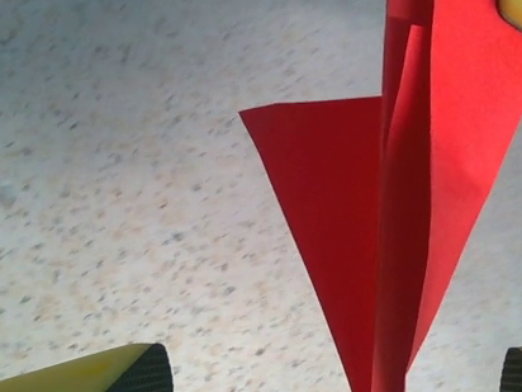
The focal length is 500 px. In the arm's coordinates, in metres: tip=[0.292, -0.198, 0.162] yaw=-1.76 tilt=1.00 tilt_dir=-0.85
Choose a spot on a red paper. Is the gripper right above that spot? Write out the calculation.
Red paper: pixel (383, 182)
Spot straight below the gripper: (83, 337)
Error right in the picture ≈ 0.011 m
Error up in the picture ≈ 0.038 m
Picture right, in the arm's axes = (cos(yaw), sin(yaw)) = (cos(-1.76), sin(-1.76)) = (-0.188, -0.982)
Picture up, in the arm's axes = (-sin(yaw), cos(yaw)) = (0.982, -0.188)
Move = error right × picture right + error up × picture up = 0.011 × (-0.188, -0.982) + 0.038 × (0.982, -0.188) = (0.035, -0.018) m
Target = tip + move = (0.292, -0.198) + (0.035, -0.018) = (0.327, -0.216) m
Length of the move = √(0.035² + (-0.018)²) = 0.039 m
Lined up (within 0.02 m)? 0.039 ≥ 0.02, so no
